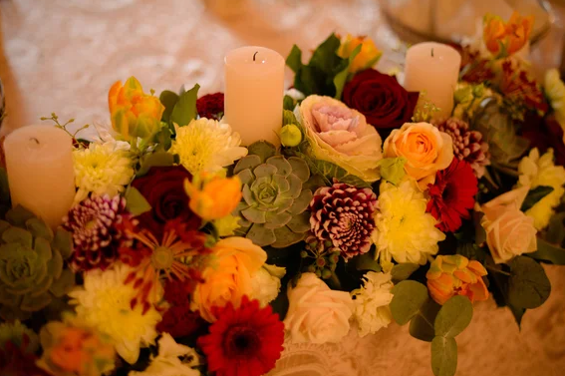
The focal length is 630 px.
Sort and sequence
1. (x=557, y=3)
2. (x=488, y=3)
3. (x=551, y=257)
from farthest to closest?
(x=557, y=3) > (x=488, y=3) > (x=551, y=257)

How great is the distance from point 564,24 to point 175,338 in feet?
4.92

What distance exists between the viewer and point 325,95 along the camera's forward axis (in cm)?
91

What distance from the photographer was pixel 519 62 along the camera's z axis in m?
1.07

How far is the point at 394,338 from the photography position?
895 mm

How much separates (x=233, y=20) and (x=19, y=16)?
19.9 inches

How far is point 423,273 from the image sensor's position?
0.83 m

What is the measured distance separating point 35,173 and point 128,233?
0.11 meters

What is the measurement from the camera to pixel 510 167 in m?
0.93

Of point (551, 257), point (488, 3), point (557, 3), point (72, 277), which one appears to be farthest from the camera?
point (557, 3)

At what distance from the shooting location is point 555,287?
1.07 meters

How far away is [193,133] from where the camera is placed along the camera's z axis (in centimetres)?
70

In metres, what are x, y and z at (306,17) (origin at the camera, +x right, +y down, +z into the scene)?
(0.06, -0.44, 1.62)

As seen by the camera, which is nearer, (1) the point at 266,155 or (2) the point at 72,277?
(2) the point at 72,277

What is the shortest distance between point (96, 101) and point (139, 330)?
28.7 inches

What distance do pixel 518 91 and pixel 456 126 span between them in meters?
0.17

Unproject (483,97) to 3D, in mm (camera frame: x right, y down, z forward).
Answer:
(298, -134, 943)

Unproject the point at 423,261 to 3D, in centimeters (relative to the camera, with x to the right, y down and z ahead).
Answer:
(18, 9, 80)

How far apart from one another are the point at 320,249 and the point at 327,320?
8 cm

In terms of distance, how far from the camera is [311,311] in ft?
2.35

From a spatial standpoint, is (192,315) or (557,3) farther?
(557,3)

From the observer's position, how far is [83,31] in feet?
4.79

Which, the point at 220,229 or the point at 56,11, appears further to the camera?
the point at 56,11
